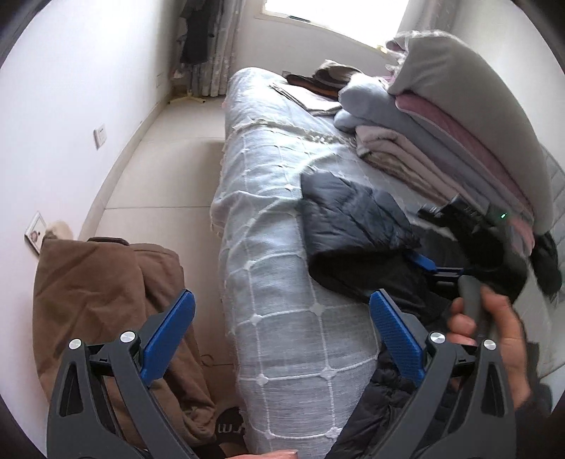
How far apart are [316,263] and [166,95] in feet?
6.46

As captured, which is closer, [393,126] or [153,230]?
[393,126]

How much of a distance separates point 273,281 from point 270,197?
13.1 centimetres

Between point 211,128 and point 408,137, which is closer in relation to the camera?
point 408,137

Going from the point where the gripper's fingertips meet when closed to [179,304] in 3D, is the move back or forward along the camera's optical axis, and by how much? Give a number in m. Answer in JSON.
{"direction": "back", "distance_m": 0.038}

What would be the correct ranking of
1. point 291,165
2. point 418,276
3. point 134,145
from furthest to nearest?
point 134,145, point 291,165, point 418,276

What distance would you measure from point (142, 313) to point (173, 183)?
2.803 ft

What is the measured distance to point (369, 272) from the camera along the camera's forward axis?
0.24m

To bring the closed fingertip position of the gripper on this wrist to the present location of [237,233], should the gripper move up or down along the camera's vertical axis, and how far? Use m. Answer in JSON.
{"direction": "up", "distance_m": 0.032}

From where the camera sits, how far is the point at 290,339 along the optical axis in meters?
0.20

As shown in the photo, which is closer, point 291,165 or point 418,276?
point 418,276

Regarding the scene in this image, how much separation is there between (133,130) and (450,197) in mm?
1592

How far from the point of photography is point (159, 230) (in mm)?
754

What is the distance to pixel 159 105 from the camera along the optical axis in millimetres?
1321

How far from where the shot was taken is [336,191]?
0.29m

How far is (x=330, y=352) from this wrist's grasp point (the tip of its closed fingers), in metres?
0.12

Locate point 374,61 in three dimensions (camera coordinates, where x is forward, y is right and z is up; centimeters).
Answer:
(153.2, 95.5, 171.3)

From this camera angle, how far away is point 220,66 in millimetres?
1457

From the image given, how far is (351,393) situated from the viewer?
0.17 metres

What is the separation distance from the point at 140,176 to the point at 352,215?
3.491 ft

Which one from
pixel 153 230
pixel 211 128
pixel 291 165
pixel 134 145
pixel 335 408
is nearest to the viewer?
pixel 335 408

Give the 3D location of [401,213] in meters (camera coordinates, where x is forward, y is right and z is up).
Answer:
(0.288, 0.181, 0.027)

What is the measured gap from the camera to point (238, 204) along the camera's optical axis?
0.34m

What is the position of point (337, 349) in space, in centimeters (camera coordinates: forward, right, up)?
(19.5, 5.8, -12.0)

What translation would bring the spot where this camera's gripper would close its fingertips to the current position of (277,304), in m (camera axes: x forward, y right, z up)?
(0.099, -0.002, -0.045)

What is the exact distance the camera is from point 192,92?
1.62 metres

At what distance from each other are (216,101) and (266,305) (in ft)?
6.46
